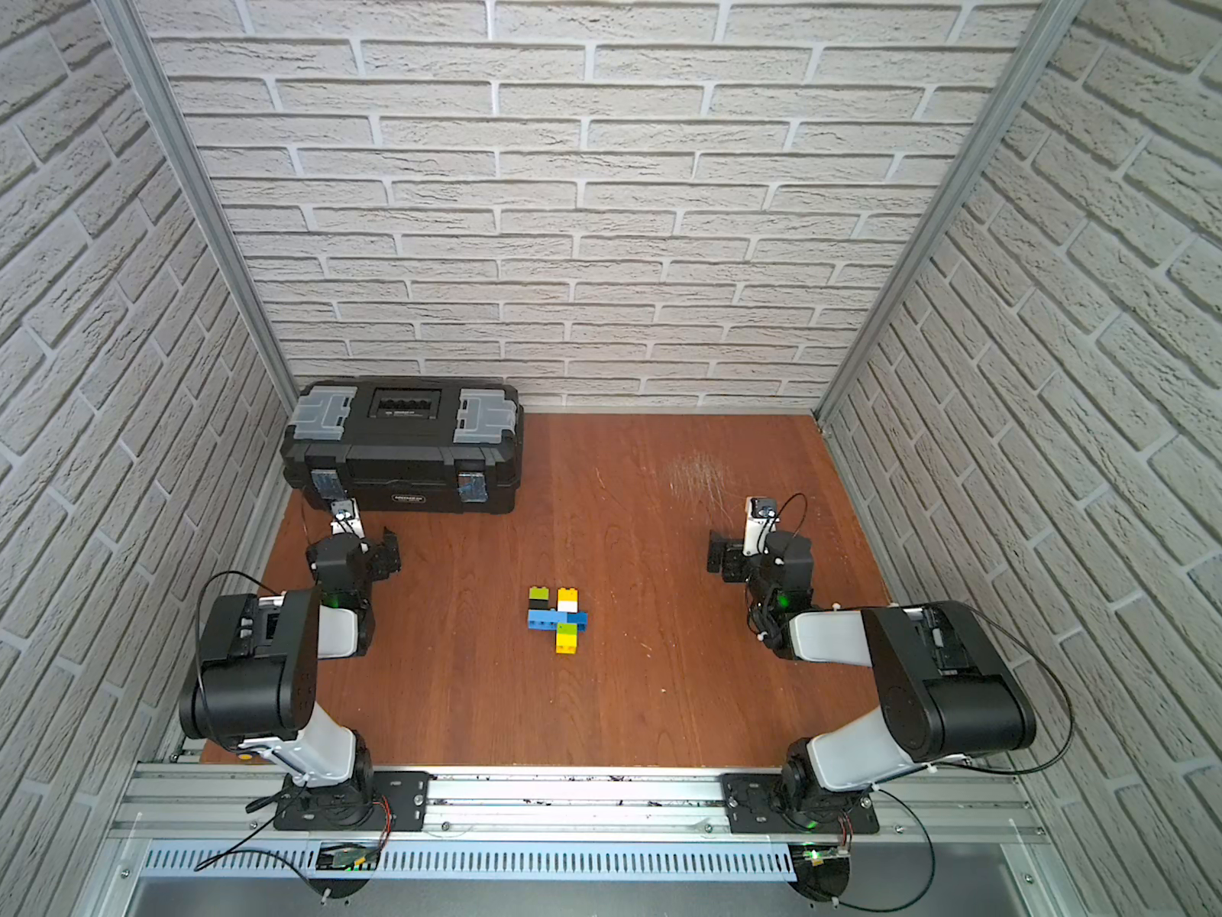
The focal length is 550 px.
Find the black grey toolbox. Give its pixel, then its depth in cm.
(350, 445), 92.1 cm
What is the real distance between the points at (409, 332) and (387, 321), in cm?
4.8
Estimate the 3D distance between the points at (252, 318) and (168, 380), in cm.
27.4
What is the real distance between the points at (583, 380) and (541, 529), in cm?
36.5
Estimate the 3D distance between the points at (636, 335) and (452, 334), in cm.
37.5
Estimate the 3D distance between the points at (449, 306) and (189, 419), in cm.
48.9
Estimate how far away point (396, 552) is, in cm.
89.8
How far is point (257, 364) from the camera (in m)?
1.108
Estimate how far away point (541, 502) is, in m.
1.083
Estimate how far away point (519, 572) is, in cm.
98.1
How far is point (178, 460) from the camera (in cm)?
85.4
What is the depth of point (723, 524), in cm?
104.6
